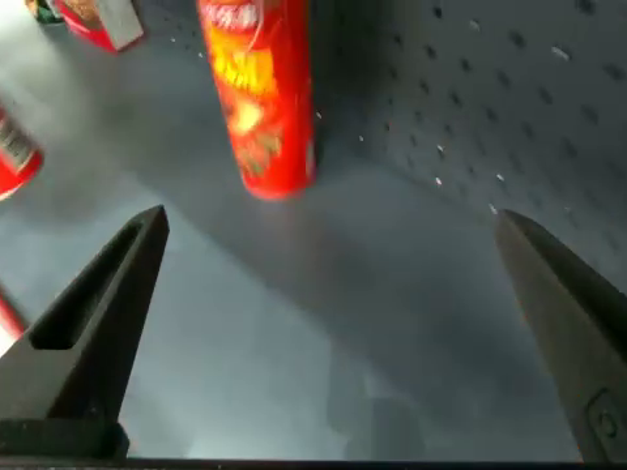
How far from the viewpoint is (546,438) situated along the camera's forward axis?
0.253m

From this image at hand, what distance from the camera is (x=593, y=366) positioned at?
82 millimetres

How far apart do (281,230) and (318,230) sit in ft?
0.098

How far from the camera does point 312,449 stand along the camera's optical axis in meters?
0.257

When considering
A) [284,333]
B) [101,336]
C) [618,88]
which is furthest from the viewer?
[284,333]

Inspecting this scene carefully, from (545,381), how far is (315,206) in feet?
0.675

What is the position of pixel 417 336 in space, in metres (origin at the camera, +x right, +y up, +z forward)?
(0.071, -0.069, 0.293)

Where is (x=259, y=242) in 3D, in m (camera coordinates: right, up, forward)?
(-0.044, -0.006, 0.343)

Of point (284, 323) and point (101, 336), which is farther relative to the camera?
point (284, 323)

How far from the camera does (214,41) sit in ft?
0.835

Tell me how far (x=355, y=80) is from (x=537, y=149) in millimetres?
144

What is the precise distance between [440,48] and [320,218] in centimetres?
15.2

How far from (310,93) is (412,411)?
8.79 inches

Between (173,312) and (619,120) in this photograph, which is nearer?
(619,120)

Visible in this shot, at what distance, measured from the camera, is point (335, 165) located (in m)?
0.382

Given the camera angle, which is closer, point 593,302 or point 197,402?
point 593,302

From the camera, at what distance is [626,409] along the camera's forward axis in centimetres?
7.4

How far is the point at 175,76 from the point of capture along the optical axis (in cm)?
46.7

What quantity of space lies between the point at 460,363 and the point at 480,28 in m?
0.206

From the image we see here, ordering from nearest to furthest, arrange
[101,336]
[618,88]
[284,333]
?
[101,336]
[618,88]
[284,333]

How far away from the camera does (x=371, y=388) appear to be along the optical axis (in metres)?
0.275

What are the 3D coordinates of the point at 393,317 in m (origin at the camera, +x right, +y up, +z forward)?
(0.056, -0.058, 0.301)

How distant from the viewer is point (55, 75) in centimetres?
48.5
